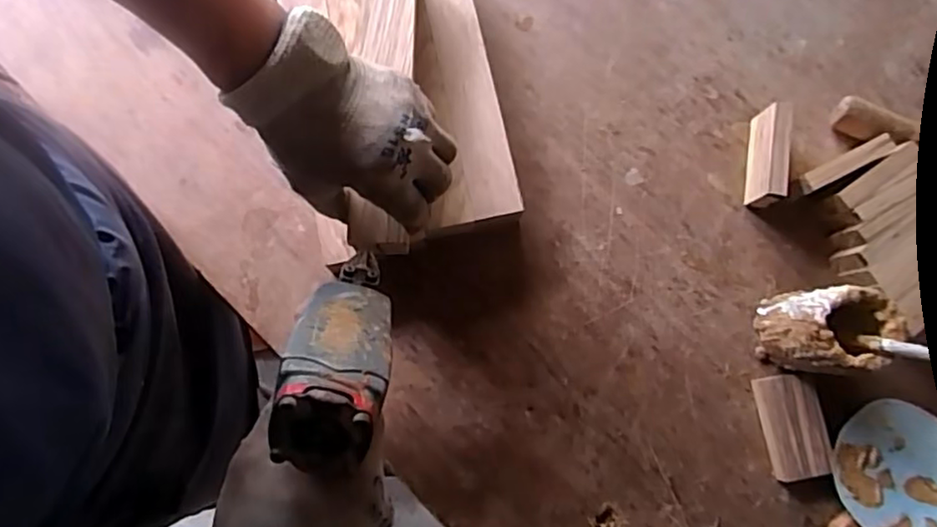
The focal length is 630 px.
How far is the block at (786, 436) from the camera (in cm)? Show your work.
Opposite edges: (780, 374), (807, 481)
Actual size ≈ 9.2 cm
Apparent size = √((807 − 780)² + (481 − 374)²) = 110 px
Depth = focal length × actual size ÷ apparent size = 630 × 9.2 ÷ 110 = 52.7 cm
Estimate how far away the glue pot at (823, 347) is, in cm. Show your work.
Opposite edges: (756, 341), (904, 322)
Actual size ≈ 11.8 cm
Apparent size = √((904 − 756)² + (341 − 322)²) = 149 px
Depth = focal length × actual size ÷ apparent size = 630 × 11.8 ÷ 149 = 49.9 cm
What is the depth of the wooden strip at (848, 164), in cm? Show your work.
Opposite edges: (800, 190), (894, 141)
Actual size ≈ 8.8 cm
Apparent size = √((894 − 800)² + (190 − 141)²) = 106 px
Depth = focal length × actual size ÷ apparent size = 630 × 8.8 ÷ 106 = 52.3 cm
